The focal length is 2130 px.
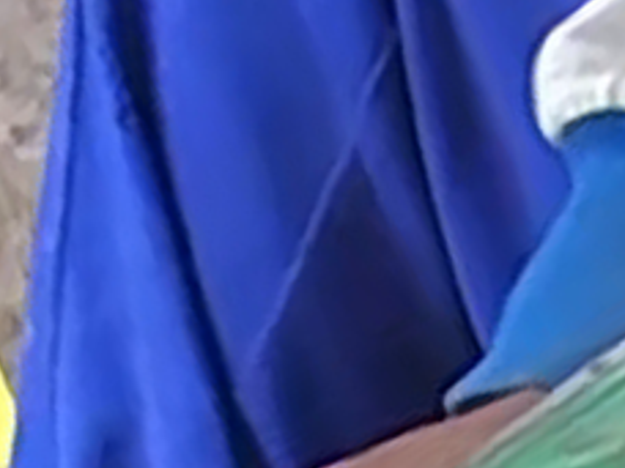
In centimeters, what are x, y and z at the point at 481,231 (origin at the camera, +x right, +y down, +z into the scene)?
(3.6, -0.1, 45.5)

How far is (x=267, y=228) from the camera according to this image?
0.466m

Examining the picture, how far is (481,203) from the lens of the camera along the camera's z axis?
1.492ft

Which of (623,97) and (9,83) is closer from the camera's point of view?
(623,97)

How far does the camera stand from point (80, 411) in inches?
19.36

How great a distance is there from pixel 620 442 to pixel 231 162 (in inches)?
9.45

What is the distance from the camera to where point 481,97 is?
1.486 feet

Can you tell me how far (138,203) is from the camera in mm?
476

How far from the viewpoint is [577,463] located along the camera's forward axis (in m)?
0.235

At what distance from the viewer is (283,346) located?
466 mm

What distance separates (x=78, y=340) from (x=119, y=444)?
0.089 ft

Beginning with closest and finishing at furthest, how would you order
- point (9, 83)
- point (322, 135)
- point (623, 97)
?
point (623, 97), point (322, 135), point (9, 83)

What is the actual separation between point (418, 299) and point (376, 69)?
0.165ft

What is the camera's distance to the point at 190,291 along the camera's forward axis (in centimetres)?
47.1

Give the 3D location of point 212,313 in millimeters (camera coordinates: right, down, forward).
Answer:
(-22, 18, 470)

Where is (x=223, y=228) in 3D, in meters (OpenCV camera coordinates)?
(-0.019, -0.001, 0.468)

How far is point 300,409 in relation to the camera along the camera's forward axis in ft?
1.524

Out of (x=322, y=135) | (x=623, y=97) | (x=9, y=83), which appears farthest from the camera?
(x=9, y=83)

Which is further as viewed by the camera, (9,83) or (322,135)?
(9,83)

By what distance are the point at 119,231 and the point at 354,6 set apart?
0.250 feet

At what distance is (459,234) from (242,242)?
0.158 feet
